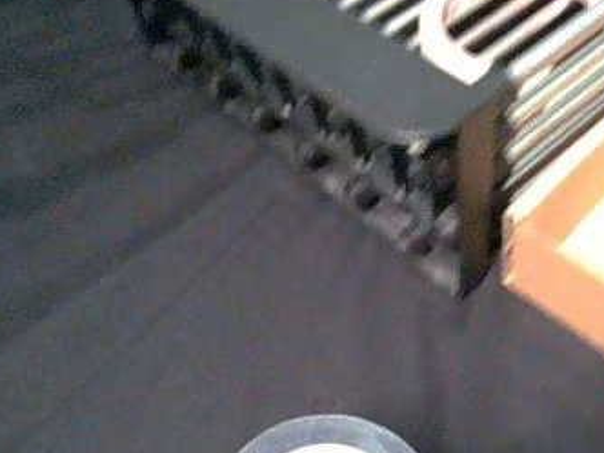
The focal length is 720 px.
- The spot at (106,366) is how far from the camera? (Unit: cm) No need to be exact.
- 26 cm.
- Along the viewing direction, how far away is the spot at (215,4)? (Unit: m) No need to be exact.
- 0.24 m.
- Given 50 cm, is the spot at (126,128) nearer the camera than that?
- Yes.
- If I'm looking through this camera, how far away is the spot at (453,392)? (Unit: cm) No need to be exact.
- 23 cm.
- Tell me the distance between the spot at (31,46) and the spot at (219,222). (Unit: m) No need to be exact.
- 0.18 m.
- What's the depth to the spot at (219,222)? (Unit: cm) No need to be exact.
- 30 cm.
